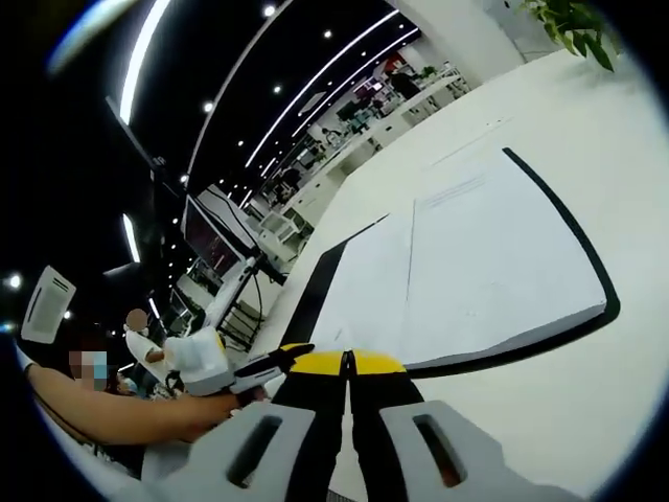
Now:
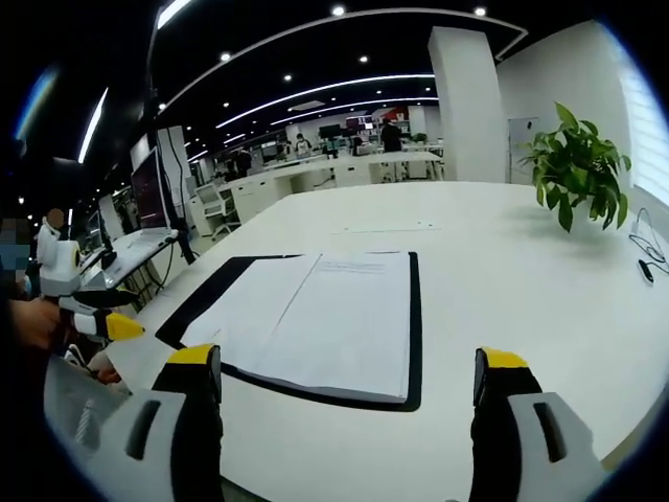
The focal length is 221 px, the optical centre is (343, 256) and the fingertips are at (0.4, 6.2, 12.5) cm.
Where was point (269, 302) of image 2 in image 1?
[384, 272]
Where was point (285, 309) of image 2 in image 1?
[408, 268]
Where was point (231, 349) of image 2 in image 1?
[364, 346]
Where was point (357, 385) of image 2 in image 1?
[545, 319]
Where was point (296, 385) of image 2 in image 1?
[469, 354]
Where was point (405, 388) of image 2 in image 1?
[601, 288]
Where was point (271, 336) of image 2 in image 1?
[406, 308]
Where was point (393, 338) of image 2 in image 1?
[553, 234]
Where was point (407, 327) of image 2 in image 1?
[558, 216]
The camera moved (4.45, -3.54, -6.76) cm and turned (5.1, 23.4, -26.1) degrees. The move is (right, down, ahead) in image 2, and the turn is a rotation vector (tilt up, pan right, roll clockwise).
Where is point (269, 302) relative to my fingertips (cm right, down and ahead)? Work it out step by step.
In image 1: (384, 272)
Lens distortion: too large to triangulate
Depth by eye ≈ 35.5 cm
Right of the camera ≈ -12.6 cm
Down from the camera ≈ 7.9 cm
From the fingertips = (right, down, depth) - fingertips = (-12.6, 7.9, 35.5) - (0.4, 6.2, 12.5) = (-13.0, 1.7, 23.0) cm
Would closing now pinch that exact spot? no
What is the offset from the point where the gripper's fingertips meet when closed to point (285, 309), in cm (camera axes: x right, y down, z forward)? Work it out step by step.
In image 1: (408, 268)
Lens distortion: too large to triangulate
Depth by eye ≈ 33.3 cm
Right of the camera ≈ -9.1 cm
Down from the camera ≈ 8.3 cm
From the fingertips = (right, down, depth) - fingertips = (-9.1, 8.3, 33.3) - (0.4, 6.2, 12.5) = (-9.5, 2.1, 20.8) cm
Would closing now pinch that exact spot? no
